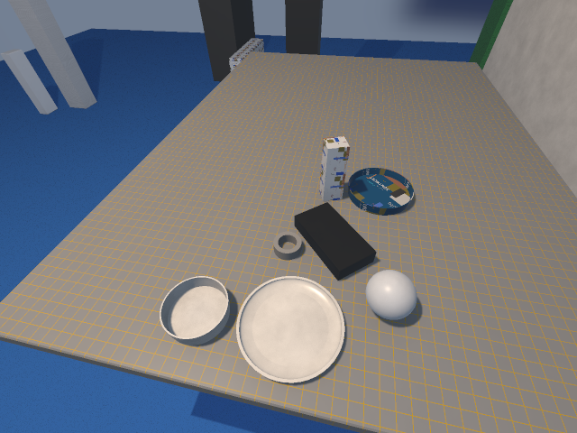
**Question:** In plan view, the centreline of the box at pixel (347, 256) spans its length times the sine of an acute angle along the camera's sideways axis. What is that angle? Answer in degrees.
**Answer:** 28

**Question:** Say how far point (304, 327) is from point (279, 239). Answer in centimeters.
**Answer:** 15

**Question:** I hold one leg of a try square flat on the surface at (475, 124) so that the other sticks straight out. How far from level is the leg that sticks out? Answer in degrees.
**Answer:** 90

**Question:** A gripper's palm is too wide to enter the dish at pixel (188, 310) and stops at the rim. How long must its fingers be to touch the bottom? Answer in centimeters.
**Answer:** 2

